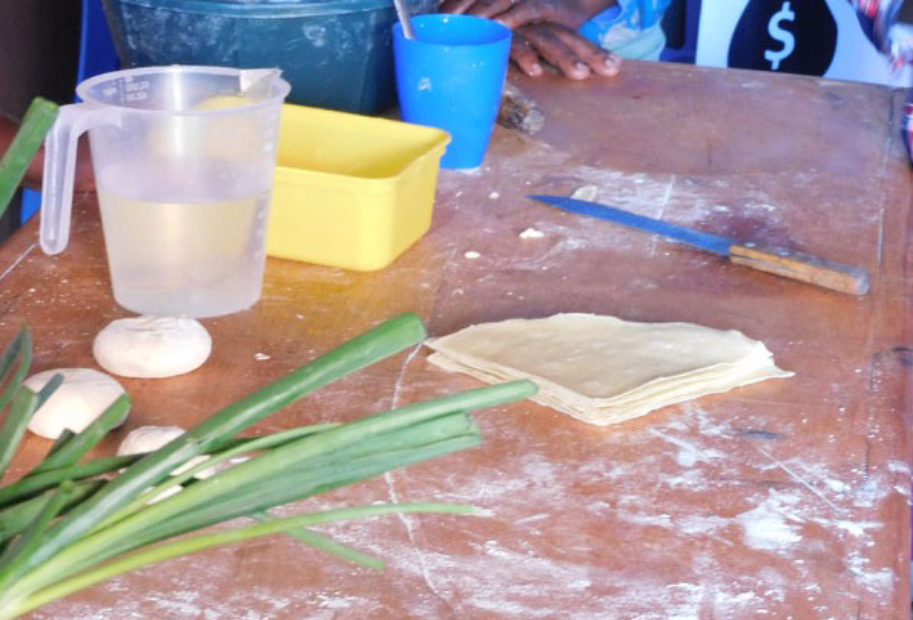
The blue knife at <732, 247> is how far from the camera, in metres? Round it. 1.25 m from the camera.
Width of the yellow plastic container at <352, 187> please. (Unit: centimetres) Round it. About 13 cm.
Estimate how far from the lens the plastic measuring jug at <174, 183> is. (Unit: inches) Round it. It's roughly 45 in from the lens.
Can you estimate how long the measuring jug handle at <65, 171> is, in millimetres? It's 91 mm long.
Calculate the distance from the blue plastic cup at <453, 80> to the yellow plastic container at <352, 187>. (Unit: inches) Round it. Estimated: 8 in.
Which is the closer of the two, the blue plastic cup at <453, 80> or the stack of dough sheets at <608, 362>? The closer one is the stack of dough sheets.
